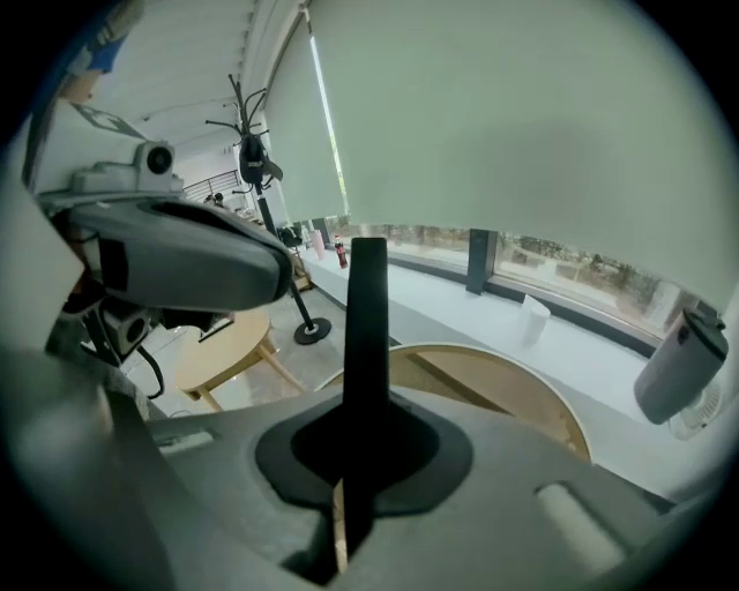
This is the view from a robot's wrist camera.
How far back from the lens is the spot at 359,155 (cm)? 82.1 centimetres.
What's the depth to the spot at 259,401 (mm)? 888 millimetres.
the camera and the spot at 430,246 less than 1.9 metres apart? Yes.
